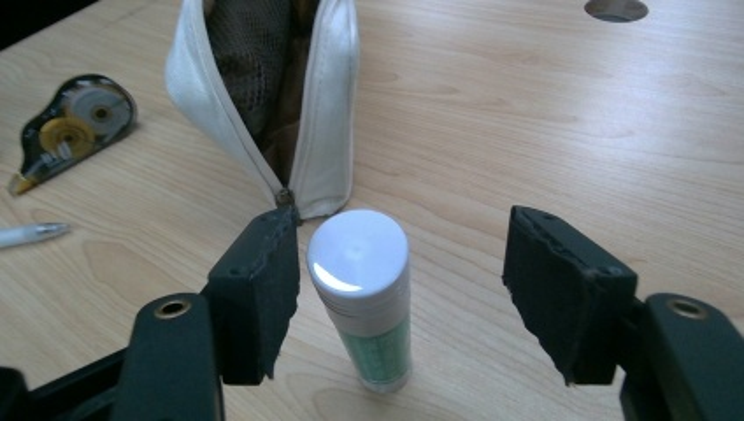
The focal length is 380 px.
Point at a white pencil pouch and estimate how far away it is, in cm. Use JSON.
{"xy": [262, 64], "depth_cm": 19.8}
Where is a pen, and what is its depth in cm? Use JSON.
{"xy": [23, 234], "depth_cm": 22.9}
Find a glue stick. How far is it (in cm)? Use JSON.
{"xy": [357, 249], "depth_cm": 9.5}
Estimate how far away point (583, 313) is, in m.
0.07
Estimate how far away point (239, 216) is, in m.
0.23
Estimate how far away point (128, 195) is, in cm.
25.2
